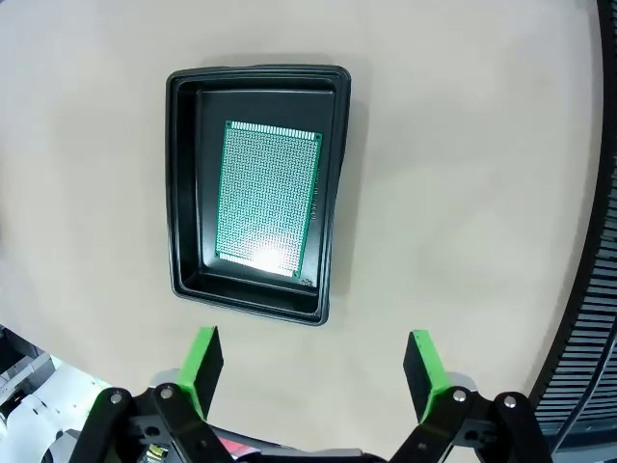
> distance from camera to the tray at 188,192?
about 27.6 cm
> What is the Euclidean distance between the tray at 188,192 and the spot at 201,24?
about 14.6 cm
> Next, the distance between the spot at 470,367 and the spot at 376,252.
about 14.5 cm
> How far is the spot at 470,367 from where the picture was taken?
about 27.9 cm
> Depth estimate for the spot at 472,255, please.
about 25.0 cm
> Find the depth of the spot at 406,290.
about 27.2 cm
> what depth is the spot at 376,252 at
about 26.8 cm
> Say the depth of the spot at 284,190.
about 26.8 cm
